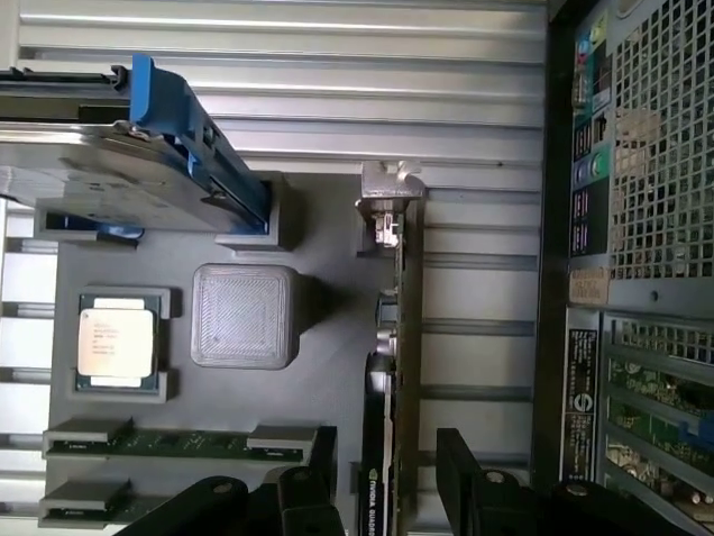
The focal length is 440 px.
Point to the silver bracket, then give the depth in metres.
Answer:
(391,201), 0.146 metres

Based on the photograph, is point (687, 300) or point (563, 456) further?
point (563, 456)

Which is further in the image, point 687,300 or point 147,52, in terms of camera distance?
point 147,52

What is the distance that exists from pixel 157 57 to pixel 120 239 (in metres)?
0.119

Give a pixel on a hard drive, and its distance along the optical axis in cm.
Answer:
(121,167), 13.3 cm

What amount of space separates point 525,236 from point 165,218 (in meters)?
0.199

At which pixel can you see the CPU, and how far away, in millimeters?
(115, 342), 239 millimeters

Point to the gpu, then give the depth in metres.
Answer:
[393, 336], 0.181 metres

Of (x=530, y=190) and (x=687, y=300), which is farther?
(x=530, y=190)

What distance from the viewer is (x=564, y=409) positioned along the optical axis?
23.7cm

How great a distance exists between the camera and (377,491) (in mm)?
181

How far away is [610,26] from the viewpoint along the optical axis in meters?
0.213

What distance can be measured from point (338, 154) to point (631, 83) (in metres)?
0.151

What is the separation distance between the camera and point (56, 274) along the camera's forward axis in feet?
0.837

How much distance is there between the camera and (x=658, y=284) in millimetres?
172

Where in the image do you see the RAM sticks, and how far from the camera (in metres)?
[166,441], 0.238 metres

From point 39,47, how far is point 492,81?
281mm

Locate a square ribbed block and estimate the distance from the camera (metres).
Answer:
[245, 316], 0.117 metres

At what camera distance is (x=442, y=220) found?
0.263 meters

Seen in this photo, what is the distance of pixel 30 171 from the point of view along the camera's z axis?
0.461ft

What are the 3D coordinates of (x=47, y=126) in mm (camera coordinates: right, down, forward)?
(-78, -36, 111)

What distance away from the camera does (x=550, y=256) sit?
0.815 feet

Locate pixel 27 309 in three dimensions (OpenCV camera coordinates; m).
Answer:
(-0.201, 0.025, 0.265)
